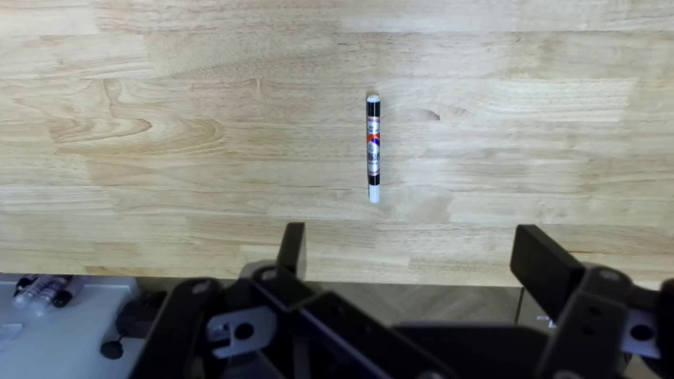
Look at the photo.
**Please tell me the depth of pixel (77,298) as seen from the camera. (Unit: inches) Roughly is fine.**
roughly 61 in

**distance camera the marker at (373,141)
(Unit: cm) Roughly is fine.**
roughly 49 cm

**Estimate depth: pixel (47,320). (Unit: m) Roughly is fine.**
roughly 1.46 m

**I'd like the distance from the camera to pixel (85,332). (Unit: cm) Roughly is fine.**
roughly 144 cm

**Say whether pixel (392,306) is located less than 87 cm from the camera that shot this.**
nope

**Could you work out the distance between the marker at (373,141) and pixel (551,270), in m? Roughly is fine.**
roughly 0.37 m

